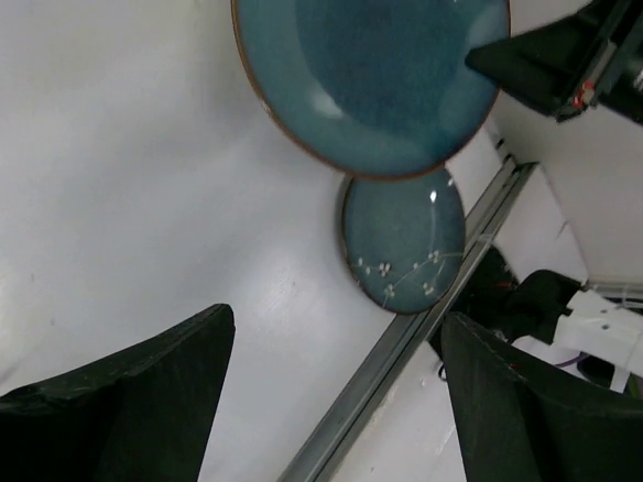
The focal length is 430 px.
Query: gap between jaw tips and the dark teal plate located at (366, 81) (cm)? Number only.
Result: 21.5
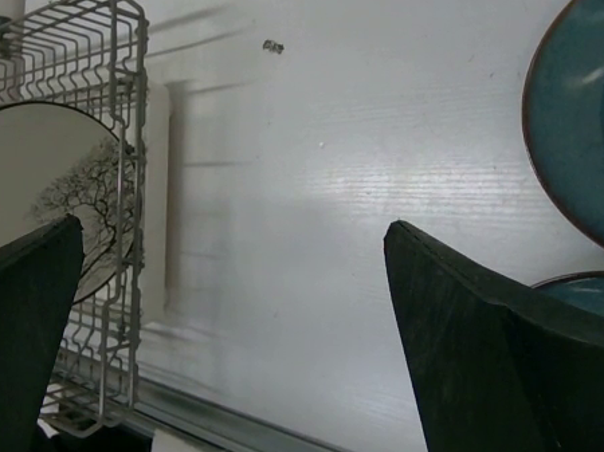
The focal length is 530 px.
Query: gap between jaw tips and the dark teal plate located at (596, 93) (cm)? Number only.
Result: 32.2
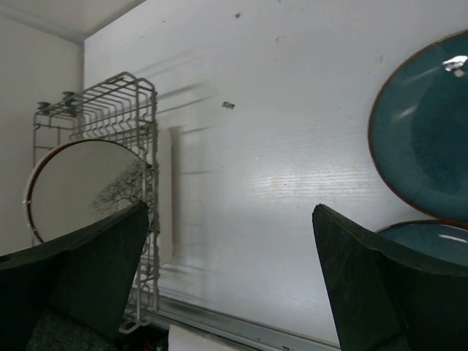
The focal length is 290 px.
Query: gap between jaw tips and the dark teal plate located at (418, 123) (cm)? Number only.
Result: 31.3
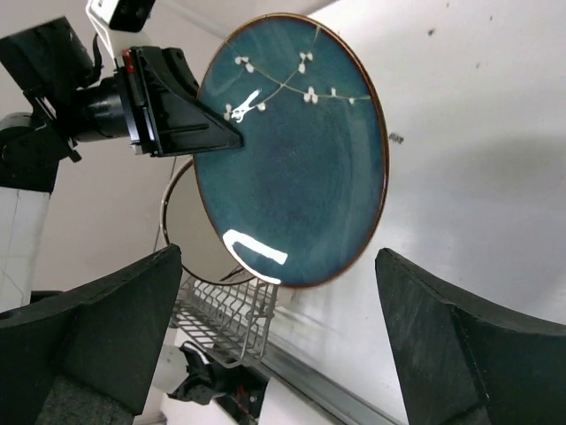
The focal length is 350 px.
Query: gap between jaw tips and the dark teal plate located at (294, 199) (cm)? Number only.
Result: 12.5
